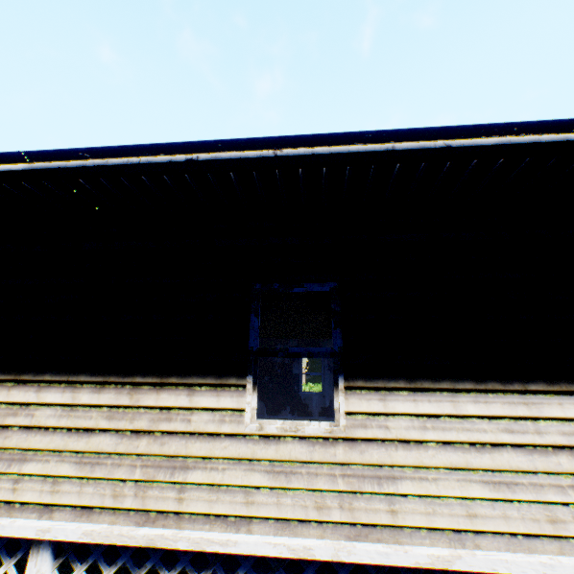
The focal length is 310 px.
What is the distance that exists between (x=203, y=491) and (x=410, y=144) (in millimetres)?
3792

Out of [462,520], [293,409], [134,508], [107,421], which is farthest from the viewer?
[293,409]

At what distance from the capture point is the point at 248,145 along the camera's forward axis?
2.70 m

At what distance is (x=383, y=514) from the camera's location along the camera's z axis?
290 cm

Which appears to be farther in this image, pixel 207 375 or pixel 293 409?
pixel 293 409

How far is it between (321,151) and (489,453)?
3227 mm

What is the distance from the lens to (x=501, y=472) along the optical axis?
2.91 metres

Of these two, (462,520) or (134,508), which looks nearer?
(462,520)

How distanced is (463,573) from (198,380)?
3036 millimetres

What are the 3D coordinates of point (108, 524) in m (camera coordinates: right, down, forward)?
(-1.77, 2.35, 3.09)

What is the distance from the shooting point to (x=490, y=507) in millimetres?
2845

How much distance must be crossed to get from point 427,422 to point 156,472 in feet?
9.14

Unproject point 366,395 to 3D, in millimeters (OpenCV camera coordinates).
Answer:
(819, 1123, 3210)

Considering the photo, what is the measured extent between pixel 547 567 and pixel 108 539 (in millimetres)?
3859

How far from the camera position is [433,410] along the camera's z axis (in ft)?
10.2

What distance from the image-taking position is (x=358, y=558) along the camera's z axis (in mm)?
2740

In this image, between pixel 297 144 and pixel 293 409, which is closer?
pixel 297 144

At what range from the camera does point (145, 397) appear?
3415mm

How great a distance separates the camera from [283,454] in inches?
123

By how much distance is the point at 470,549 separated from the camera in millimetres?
2771

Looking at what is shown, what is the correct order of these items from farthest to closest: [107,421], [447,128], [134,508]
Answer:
[107,421] → [134,508] → [447,128]

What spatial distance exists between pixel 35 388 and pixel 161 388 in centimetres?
151

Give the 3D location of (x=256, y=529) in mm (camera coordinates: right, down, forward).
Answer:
(-288, 2293, 2966)
